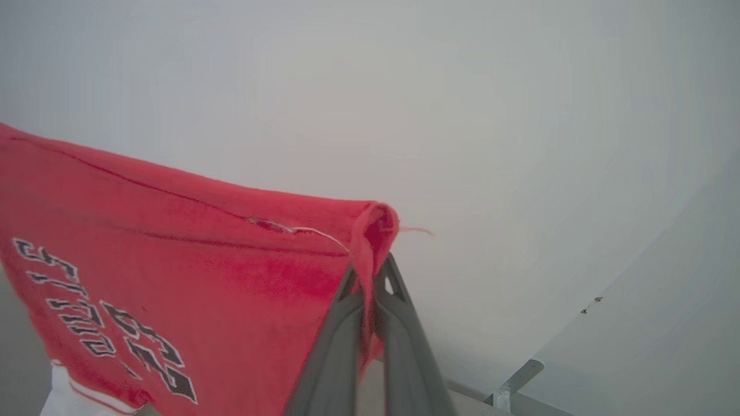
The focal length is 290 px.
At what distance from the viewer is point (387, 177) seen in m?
0.411

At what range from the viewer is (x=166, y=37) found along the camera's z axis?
38.1 cm

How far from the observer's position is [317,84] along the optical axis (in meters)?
0.365

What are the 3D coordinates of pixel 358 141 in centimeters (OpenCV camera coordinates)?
(-1.5, -9.0, 39.1)

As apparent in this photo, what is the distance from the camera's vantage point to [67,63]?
445mm

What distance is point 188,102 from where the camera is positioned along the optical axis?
1.400 feet

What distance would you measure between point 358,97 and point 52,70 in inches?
21.65

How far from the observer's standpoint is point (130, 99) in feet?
1.489

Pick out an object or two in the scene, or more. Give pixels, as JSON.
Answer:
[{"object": "pale wall", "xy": [520, 115]}]

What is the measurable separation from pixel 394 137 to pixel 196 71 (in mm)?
294

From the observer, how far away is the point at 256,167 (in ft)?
1.523

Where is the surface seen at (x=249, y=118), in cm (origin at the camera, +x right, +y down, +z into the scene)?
(-17.5, -12.9, 41.6)

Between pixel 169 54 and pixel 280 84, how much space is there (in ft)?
0.568

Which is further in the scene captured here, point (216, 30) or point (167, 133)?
point (167, 133)

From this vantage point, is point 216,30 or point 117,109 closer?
point 216,30

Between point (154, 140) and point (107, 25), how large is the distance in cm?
17.7

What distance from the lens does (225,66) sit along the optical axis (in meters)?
0.382
